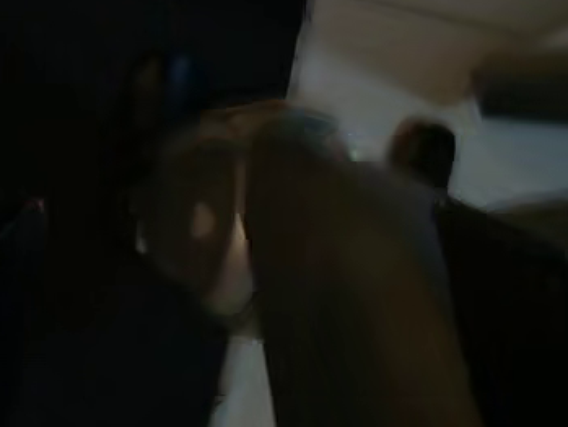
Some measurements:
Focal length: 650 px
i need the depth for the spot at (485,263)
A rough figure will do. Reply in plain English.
From the viewpoint of this photo, the spot at (485,263) is 9 cm away.
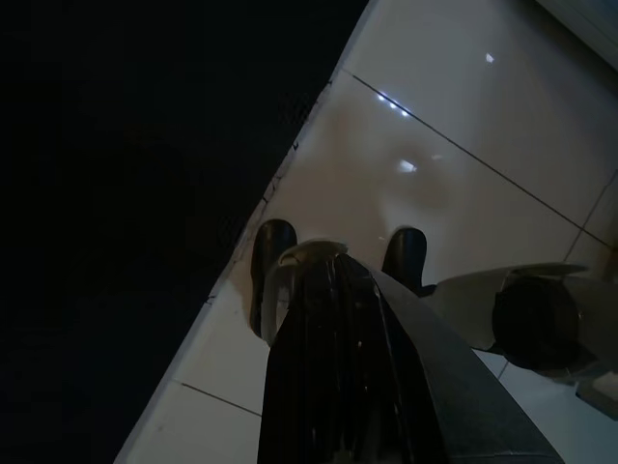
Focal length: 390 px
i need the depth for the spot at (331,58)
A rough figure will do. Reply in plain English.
From the viewpoint of this photo, the spot at (331,58) is 62 cm away.
